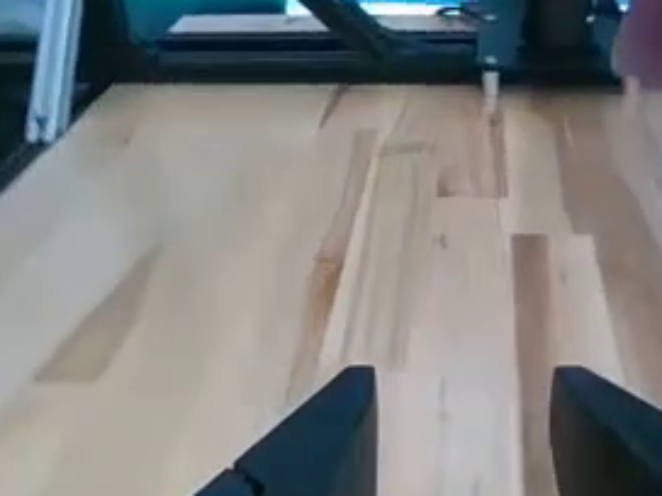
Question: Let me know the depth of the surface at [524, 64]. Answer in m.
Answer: 0.595

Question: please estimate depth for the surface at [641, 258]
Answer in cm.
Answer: 39.9

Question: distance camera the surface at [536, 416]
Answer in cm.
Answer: 31.2

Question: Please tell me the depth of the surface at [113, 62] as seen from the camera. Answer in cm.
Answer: 65.8

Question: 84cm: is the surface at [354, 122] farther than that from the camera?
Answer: No.

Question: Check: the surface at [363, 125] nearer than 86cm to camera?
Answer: Yes.

